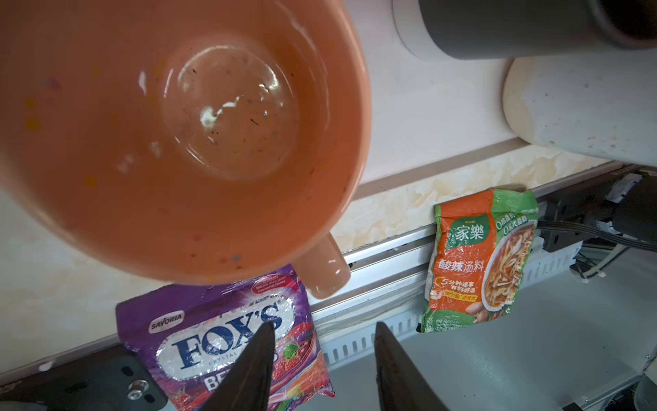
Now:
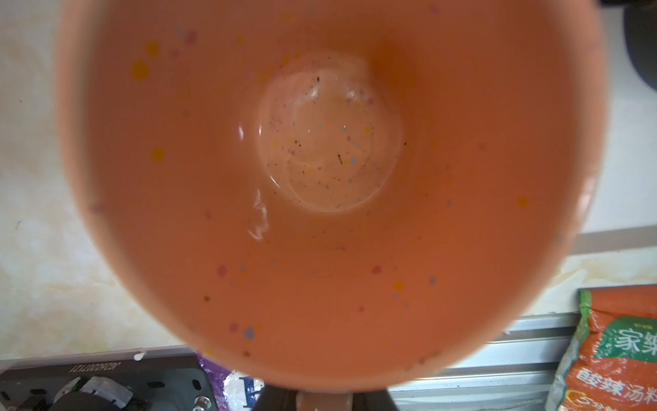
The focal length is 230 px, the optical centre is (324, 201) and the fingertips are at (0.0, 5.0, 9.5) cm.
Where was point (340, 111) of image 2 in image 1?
[228, 84]
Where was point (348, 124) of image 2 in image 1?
[241, 90]
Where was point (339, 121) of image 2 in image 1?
[232, 92]
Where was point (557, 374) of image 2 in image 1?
[429, 269]
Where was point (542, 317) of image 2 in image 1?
[416, 231]
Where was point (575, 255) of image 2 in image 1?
[423, 180]
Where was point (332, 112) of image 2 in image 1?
[222, 89]
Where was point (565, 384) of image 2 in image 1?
[433, 274]
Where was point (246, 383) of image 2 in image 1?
[181, 347]
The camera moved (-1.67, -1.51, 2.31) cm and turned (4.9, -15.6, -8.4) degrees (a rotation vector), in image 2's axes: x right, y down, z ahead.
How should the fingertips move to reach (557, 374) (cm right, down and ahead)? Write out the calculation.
Same point in image 1: (429, 269)
Lens distortion: small
Corrected for the turn = (429, 269) rotated by (-4.9, 15.6, 8.4) degrees = (507, 330)
Shift in x = 507 - 557 = -50 px
Pixels from centre = 507 - 324 = 183 px
Depth = (focal length · move right - pixels from centre · move ahead) / shift = (230 · (-1.67) - 183 · 2.31) / (-50) = (-384.1 - 422.73) / (-50) = -806.83 / (-50) = 16.1 cm
Right of the camera ≈ 16.4 cm
Down from the camera ≈ 11.3 cm
From the fingertips = (right, down, depth) - fingertips = (16.4, 11.3, 16.1) - (0.0, 5.0, 9.5) = (16.4, 6.3, 6.6) cm
If I closed now, would that point be between the fingertips? no
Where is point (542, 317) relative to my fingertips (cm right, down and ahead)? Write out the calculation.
Same point in image 1: (416, 231)
Lens distortion: small
Corrected for the turn = (416, 231) rotated by (-4.9, 15.6, 8.4) degrees = (494, 279)
Shift in x = 494 - 542 = -48 px
Pixels from centre = 494 - 324 = 170 px
Depth = (focal length · move right - pixels from centre · move ahead) / shift = (230 · (-1.67) - 170 · 2.31) / (-48) = (-384.1 - 392.7) / (-48) = -776.8 / (-48) = 16.2 cm
Right of the camera ≈ 15.5 cm
Down from the camera ≈ 7.7 cm
From the fingertips = (right, down, depth) - fingertips = (15.5, 7.7, 16.2) - (0.0, 5.0, 9.5) = (15.5, 2.7, 6.7) cm
If I closed now, would that point be between the fingertips? no
